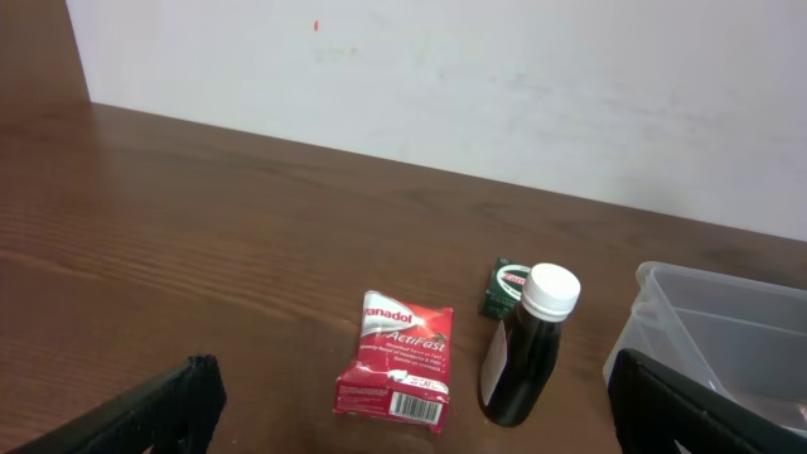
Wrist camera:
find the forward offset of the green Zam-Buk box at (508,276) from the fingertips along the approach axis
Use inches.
about 9.6 inches
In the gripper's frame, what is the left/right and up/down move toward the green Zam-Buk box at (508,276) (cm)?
9.2 centimeters right; 13.1 centimeters down
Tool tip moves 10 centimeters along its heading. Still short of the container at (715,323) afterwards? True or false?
true
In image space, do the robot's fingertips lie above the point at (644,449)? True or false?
true
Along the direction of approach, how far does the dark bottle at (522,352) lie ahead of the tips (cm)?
about 11.3 centimeters
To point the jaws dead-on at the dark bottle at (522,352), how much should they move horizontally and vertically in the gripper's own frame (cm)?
6.8 centimeters right; 9.9 centimeters down
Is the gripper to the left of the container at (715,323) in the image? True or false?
true
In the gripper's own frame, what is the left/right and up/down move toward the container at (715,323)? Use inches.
8.5 inches right; 4.5 inches down
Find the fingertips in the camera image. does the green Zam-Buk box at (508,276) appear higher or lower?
higher
